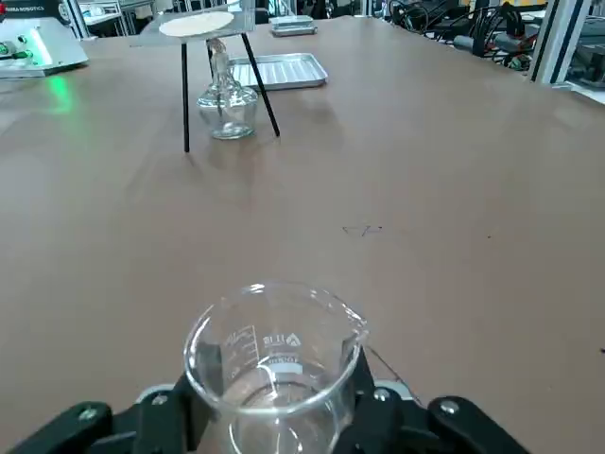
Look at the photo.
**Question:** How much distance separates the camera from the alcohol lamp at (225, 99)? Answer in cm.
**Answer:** 44.5 centimetres

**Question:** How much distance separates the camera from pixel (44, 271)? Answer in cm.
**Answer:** 27.3 centimetres

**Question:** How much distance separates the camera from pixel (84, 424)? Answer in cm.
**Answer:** 9.4 centimetres

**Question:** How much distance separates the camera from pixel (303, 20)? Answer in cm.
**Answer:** 124.8 centimetres

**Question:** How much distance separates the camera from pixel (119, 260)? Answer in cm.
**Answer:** 28.0 centimetres

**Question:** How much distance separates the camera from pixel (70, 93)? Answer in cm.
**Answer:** 73.0 centimetres

